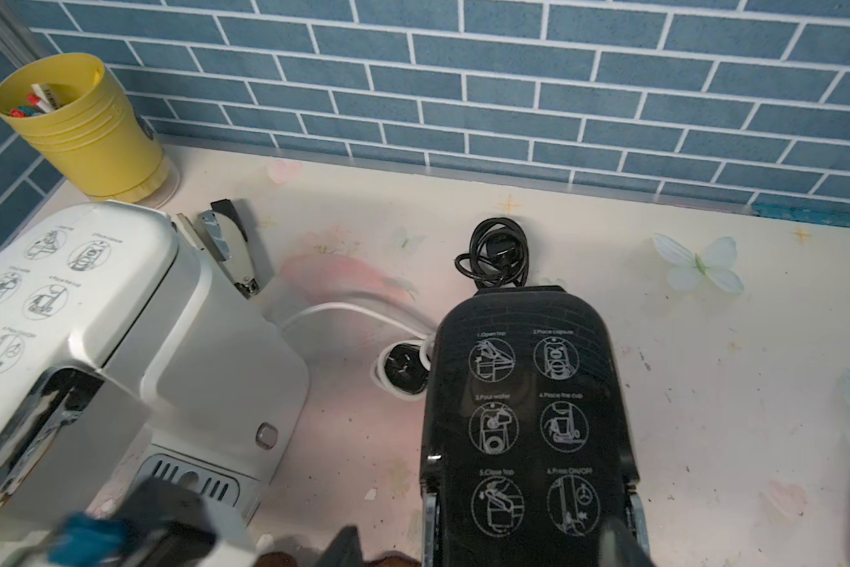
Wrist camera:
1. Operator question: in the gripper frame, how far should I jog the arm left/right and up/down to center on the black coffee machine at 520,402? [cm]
Right by 2.3 cm, down by 4.5 cm.
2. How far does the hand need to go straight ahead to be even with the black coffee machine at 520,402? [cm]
9.8 cm.
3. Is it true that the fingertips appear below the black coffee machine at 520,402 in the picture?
Yes.
